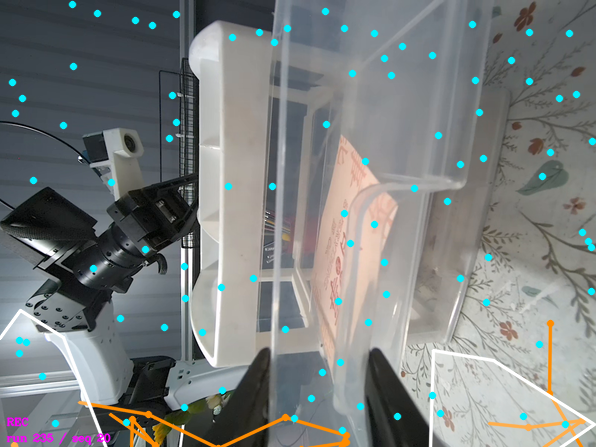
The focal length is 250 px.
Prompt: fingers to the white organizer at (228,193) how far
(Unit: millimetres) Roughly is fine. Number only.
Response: 100

